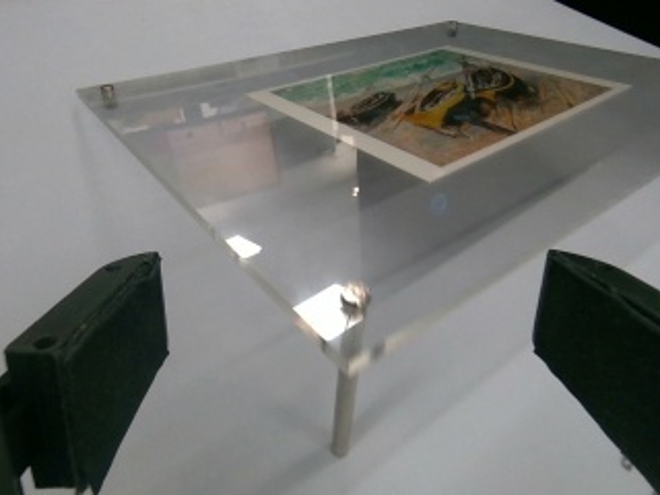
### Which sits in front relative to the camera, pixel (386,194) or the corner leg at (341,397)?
Going with the corner leg at (341,397).

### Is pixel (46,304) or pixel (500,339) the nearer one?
The closer one is pixel (46,304).

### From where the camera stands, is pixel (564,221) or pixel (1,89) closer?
That's pixel (564,221).

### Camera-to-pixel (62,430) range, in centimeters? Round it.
The depth is 6 centimeters.

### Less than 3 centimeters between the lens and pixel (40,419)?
no

